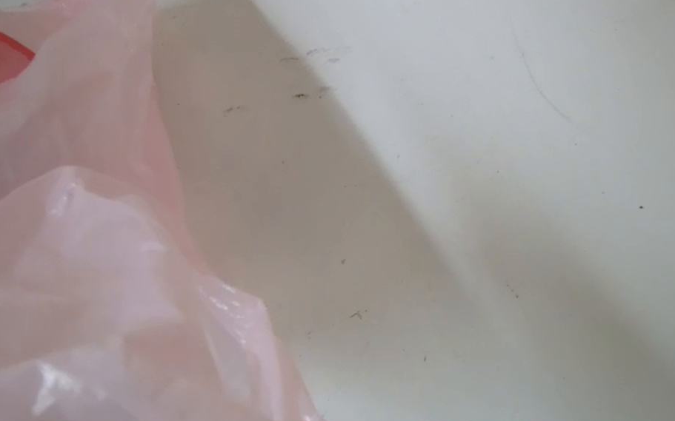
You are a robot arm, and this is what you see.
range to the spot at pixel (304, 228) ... 11 inches
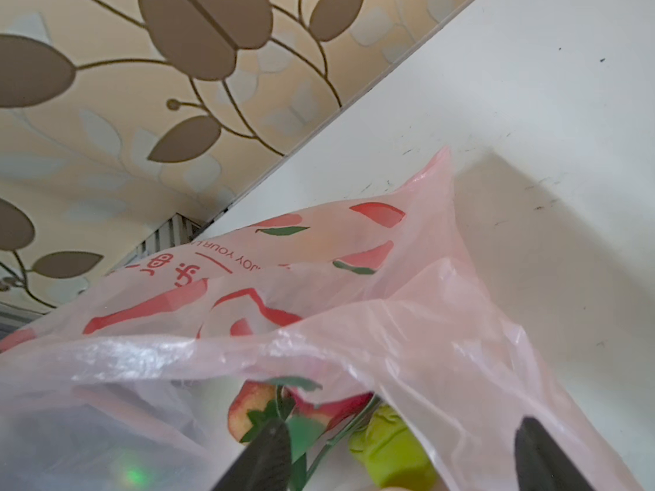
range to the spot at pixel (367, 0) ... 22 inches
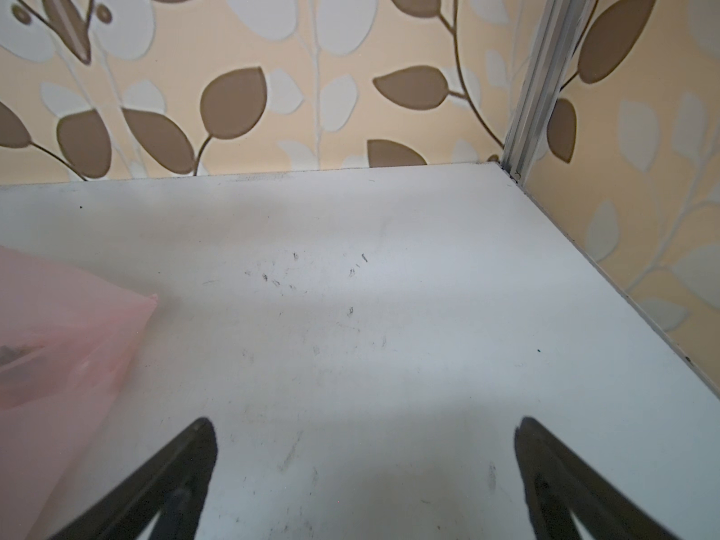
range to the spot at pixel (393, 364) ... 9 inches
